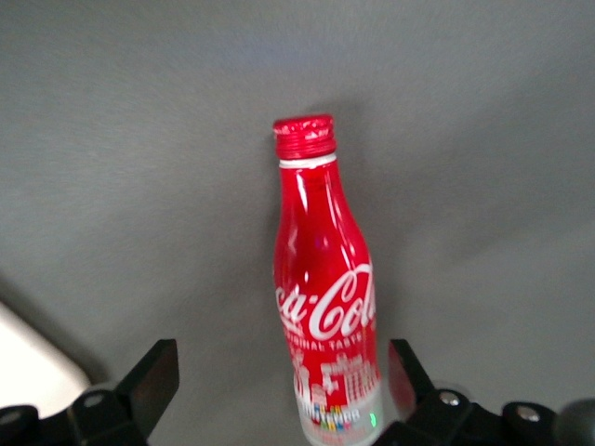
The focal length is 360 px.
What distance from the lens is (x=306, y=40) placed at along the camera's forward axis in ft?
0.550

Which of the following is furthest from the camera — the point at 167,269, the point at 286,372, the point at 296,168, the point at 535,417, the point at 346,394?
the point at 286,372

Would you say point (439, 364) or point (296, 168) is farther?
point (439, 364)

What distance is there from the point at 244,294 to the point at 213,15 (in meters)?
0.145

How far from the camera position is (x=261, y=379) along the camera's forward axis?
230mm

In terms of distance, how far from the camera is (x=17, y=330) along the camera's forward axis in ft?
0.698

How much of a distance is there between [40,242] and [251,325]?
128 mm

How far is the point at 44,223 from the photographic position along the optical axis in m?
0.195

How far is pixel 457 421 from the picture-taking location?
0.281 feet

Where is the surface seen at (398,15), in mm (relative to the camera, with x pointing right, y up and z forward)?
(45, 97, 165)

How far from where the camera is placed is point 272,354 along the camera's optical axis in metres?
0.225

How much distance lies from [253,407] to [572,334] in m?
0.210

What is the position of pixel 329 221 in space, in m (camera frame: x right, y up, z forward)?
(0.012, 0.001, 0.159)

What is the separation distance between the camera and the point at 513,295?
0.215m

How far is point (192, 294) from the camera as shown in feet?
0.687

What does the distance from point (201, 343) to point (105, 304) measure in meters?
0.061

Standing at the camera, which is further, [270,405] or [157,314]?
[270,405]

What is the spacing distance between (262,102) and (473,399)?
23.2cm

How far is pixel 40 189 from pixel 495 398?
30.6 centimetres

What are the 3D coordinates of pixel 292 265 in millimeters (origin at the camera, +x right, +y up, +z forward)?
(-4, -19, 164)

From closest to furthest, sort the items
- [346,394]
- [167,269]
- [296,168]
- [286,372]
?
1. [296,168]
2. [346,394]
3. [167,269]
4. [286,372]

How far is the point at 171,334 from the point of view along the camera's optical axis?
0.218m

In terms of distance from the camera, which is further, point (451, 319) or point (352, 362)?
point (451, 319)
